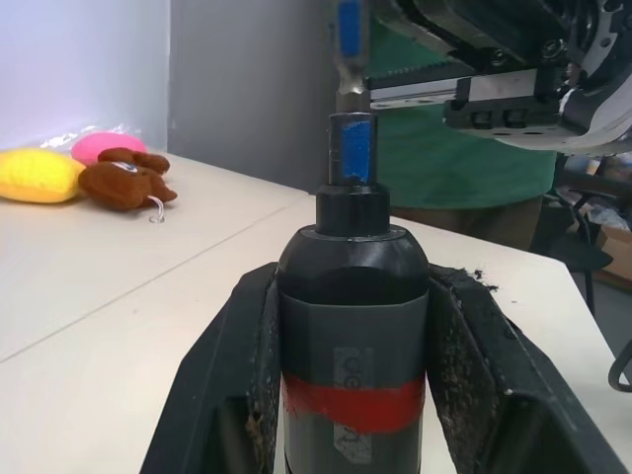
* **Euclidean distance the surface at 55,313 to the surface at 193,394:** 29.1cm.
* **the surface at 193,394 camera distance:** 5.7cm.
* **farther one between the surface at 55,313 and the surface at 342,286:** The surface at 55,313.
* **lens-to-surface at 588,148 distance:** 13.4cm.
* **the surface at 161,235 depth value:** 42.9cm.
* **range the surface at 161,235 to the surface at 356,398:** 39.8cm.
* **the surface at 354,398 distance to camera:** 7.7cm.
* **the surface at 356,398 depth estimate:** 7.7cm.
